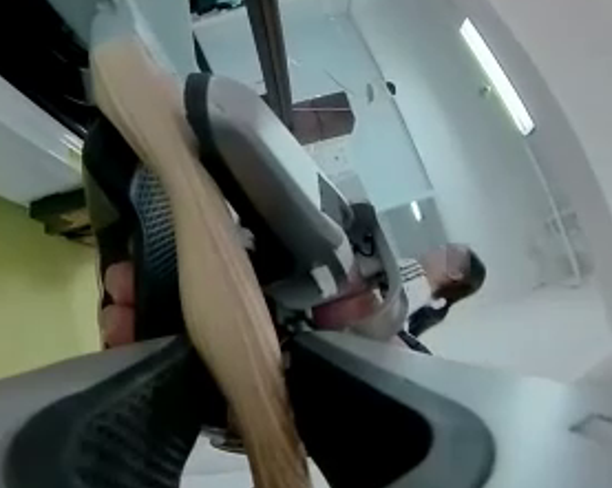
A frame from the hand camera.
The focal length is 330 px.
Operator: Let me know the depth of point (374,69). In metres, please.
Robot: 3.53
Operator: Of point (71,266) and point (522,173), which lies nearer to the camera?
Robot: point (71,266)
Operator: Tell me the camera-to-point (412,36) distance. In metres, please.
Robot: 3.12
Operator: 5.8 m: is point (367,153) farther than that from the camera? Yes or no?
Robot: No
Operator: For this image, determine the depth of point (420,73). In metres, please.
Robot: 3.20
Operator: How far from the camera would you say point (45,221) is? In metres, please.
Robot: 0.18
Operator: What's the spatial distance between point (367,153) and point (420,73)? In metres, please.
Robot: 1.02
